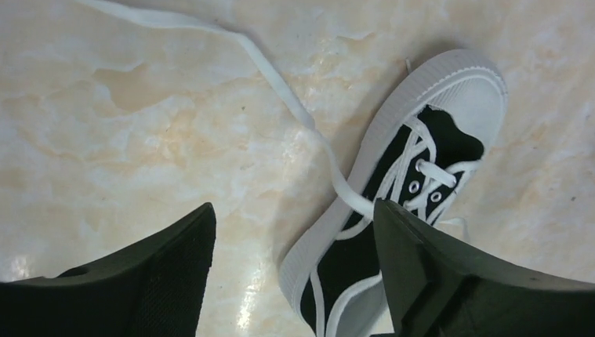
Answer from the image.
Depth estimate for the point at (165, 309), please. Report lengths in millimeters. -> 91 millimetres
Depth estimate for the point at (151, 144), please. Report lengths in millimeters. -> 225 millimetres
Depth estimate for the point at (290, 114), please. Report lengths in millimeters. -> 242 millimetres
Depth estimate for the point at (314, 233), please. Report lengths in millimeters. -> 280 millimetres
Depth estimate for the point at (165, 87), please. Report lengths in millimeters. -> 211 millimetres
Depth estimate for the point at (119, 15), please. Report lengths in millimeters. -> 186 millimetres
how far away is the point at (592, 269) from the camera in this shot
Report lengths in millimeters. -> 482 millimetres
